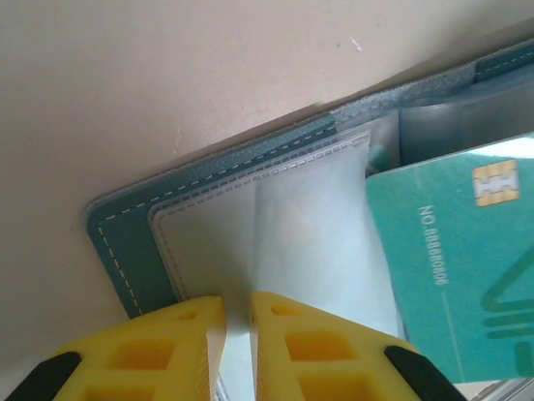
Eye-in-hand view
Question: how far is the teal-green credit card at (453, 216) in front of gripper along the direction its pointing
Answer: 0.5 centimeters

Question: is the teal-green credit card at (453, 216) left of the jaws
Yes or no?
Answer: No

